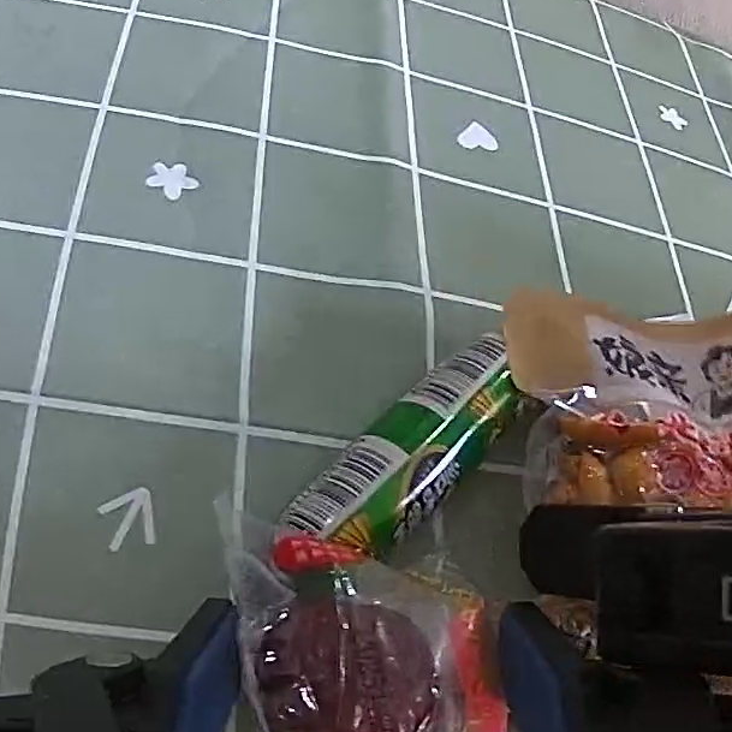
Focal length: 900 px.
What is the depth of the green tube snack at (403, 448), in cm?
20.1
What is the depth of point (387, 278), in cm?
24.1
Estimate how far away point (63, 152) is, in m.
0.23
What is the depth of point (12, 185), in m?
0.21
